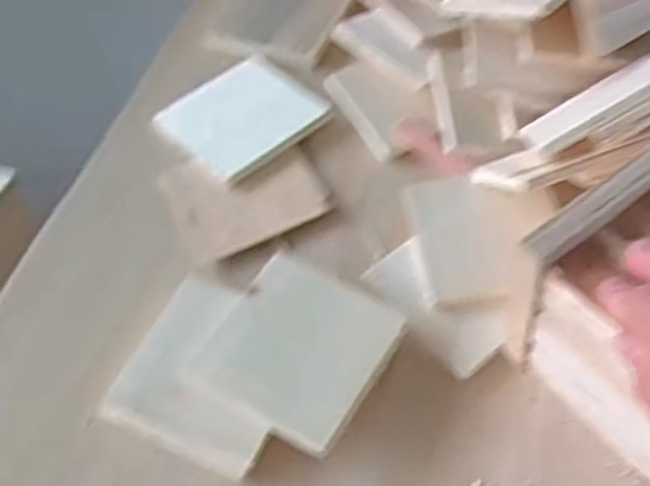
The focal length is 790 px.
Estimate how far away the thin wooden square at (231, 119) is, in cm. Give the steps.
Edges: (152, 124), (331, 105)
Physical size: about 13.1 cm
Size in the image = sqrt((331 - 152)^2 + (124 - 105)^2) = 180 px
Depth = focal length * physical size / size in the image = 790 * 13.1 / 180 = 57.5 cm
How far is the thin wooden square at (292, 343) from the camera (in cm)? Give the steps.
Edges: (332, 274), (246, 416)
Physical size: about 9.5 cm
Size in the image = sqrt((332 - 246)^2 + (416 - 274)^2) = 166 px
Depth = focal length * physical size / size in the image = 790 * 9.5 / 166 = 45.2 cm
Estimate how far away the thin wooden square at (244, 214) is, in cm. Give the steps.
Edges: (173, 222), (311, 163)
Physical size: about 10.1 cm
Size in the image = sqrt((311 - 173)^2 + (222 - 163)^2) = 150 px
Depth = focal length * physical size / size in the image = 790 * 10.1 / 150 = 53.2 cm
